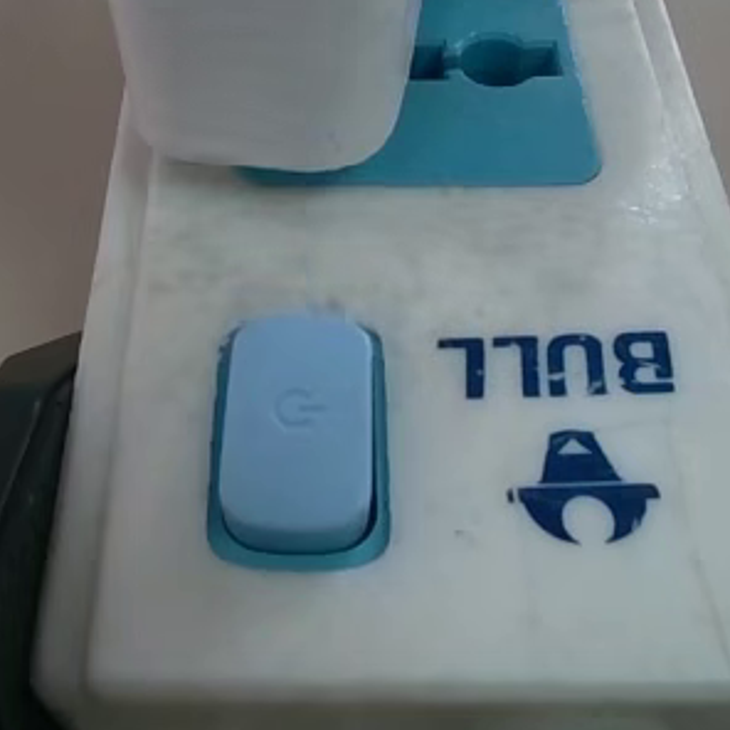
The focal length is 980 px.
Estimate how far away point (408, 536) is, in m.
0.07
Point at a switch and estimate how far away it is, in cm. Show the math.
Location: (297, 405)
Edges: (297, 314), (297, 553)
Size in the image = 553 - 314 = 239 px
Real size: about 1.8 cm
Depth = focal length * real size / size in the image = 980 * 1.8 / 239 = 7.4 cm
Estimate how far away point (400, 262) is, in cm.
8.1
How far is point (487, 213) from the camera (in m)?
0.08
